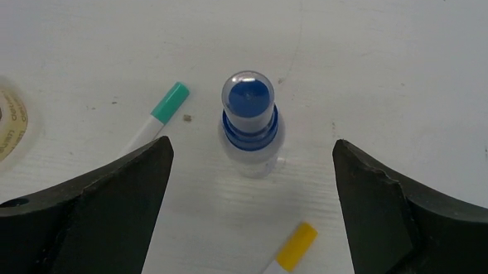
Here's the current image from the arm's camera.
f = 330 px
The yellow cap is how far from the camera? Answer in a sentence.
Its depth is about 20.5cm.
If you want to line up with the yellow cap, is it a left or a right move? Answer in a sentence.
It's right for the yellow cap.
